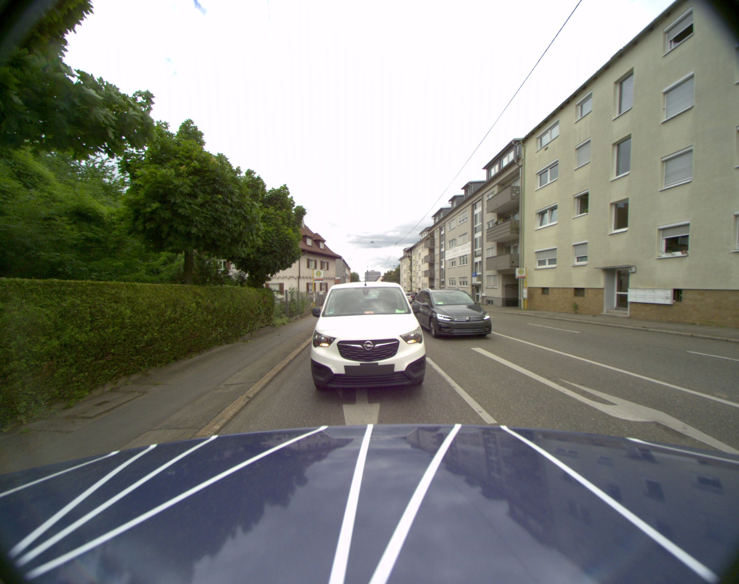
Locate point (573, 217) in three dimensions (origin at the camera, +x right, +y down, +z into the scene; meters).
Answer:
(12.43, -4.73, 15.90)

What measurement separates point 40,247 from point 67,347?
643 cm

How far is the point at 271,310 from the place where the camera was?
10444 mm

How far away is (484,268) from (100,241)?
2842 cm

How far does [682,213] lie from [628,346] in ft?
25.4

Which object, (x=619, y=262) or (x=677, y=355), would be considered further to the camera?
(x=619, y=262)

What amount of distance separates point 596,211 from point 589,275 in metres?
3.48

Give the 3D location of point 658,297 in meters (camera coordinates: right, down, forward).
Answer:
(12.54, 0.11, 11.31)

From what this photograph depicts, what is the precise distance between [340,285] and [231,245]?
4983 centimetres

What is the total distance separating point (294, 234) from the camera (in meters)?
11.1

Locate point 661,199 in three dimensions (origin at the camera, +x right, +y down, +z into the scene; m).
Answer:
(12.54, -4.10, 11.19)

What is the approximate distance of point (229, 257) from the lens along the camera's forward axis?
20.7 feet

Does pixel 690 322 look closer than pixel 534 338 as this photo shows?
No

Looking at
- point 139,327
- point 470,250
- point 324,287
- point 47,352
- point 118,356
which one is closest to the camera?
point 47,352

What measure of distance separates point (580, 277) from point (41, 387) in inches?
814

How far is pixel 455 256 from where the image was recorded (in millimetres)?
36543

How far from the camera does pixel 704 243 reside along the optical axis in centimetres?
983

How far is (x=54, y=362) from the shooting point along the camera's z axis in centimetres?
310

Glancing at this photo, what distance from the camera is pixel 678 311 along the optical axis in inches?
421

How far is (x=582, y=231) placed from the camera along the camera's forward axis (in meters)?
15.3

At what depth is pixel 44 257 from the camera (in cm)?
743

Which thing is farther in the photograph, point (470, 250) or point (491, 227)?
point (470, 250)

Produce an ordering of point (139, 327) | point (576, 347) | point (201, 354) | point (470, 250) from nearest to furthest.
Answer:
point (139, 327) < point (201, 354) < point (576, 347) < point (470, 250)
